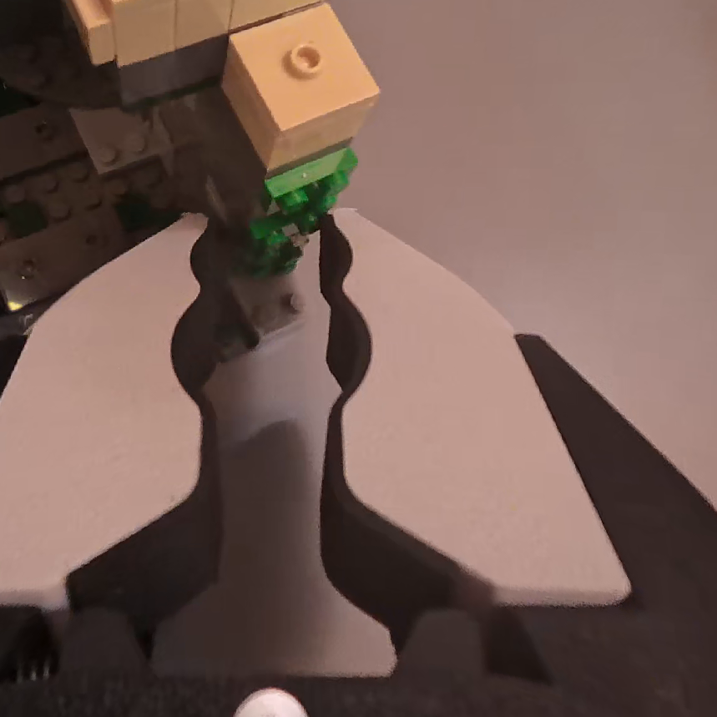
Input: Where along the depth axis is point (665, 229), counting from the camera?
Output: approximately 0.212m
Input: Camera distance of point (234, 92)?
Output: approximately 0.095m
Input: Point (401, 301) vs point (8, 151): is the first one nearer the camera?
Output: yes
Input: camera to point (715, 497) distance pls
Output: approximately 0.199m
